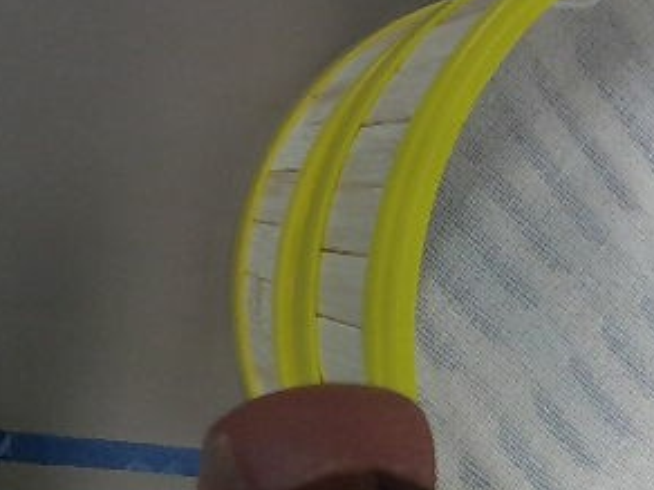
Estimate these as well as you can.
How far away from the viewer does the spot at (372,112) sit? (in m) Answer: Close to 0.286 metres.
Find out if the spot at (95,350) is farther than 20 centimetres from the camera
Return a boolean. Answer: True
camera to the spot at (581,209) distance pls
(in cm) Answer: Somewhere near 30.2 centimetres.
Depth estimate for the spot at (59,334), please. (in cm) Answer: That's 34.2 centimetres.
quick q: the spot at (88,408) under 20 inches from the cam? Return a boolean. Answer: True
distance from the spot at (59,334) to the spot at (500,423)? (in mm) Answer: It comes to 147 millimetres.
